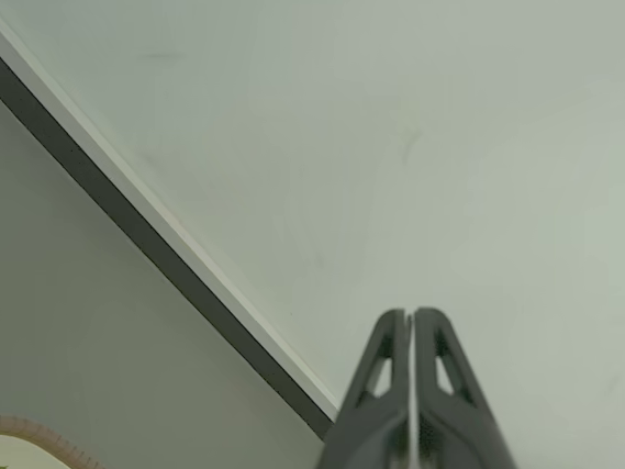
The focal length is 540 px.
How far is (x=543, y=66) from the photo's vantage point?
50.3cm

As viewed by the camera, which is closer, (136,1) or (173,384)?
(136,1)

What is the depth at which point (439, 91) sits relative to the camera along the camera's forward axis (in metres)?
0.540

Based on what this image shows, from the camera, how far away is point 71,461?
38.8 centimetres

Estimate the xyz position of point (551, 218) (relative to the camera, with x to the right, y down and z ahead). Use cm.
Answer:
(26.6, -2.0, 57.3)

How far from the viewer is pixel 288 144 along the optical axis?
61.1cm

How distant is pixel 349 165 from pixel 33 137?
36.8 cm

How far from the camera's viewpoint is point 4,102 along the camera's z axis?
66.5cm

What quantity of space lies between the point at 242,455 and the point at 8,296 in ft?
1.108

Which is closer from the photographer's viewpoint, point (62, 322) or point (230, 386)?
point (62, 322)

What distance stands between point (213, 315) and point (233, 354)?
6.4 centimetres

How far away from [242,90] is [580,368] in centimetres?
54.3

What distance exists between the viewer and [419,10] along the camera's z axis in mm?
510

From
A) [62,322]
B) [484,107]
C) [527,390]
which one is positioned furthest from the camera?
[527,390]

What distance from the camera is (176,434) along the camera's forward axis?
0.649 m

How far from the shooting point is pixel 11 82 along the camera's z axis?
0.651m

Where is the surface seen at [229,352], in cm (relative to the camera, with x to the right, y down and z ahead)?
(-11.6, 16.6, 77.2)

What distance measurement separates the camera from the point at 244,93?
593mm

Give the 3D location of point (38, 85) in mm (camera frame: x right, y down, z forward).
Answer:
(-290, -159, 636)

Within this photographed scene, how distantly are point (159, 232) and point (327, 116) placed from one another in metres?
0.263

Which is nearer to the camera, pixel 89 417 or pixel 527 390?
pixel 89 417

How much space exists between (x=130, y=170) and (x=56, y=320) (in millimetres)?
189

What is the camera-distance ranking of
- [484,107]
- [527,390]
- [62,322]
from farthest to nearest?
[527,390]
[62,322]
[484,107]
